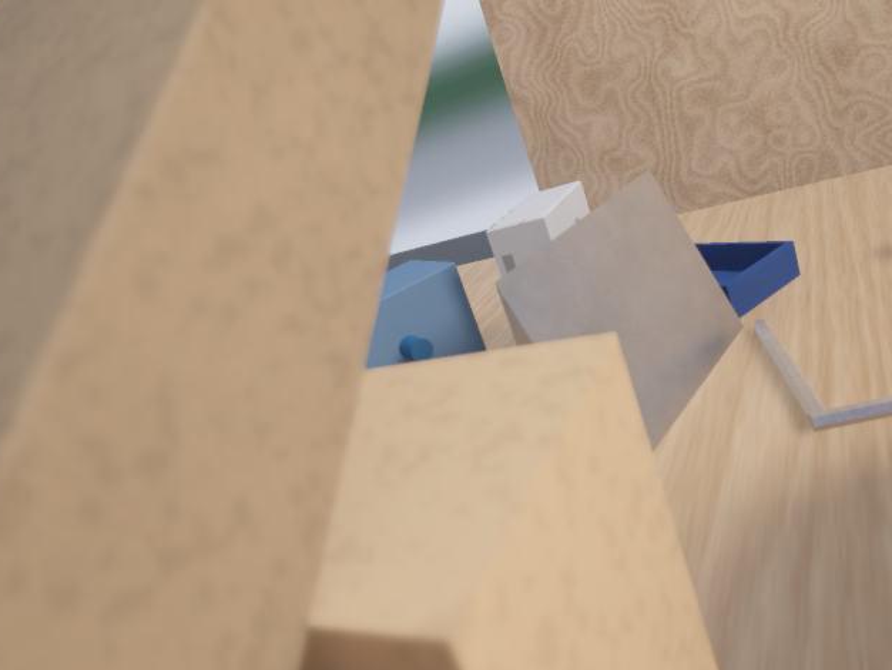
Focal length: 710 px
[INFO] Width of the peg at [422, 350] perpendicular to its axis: 0.9 centimeters
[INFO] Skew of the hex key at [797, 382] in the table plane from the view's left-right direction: 80 deg
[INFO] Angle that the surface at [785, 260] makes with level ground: 90 deg
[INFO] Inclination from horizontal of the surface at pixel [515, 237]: 90 deg
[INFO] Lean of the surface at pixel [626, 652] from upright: 0 deg
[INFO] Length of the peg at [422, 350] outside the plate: 1.1 centimeters
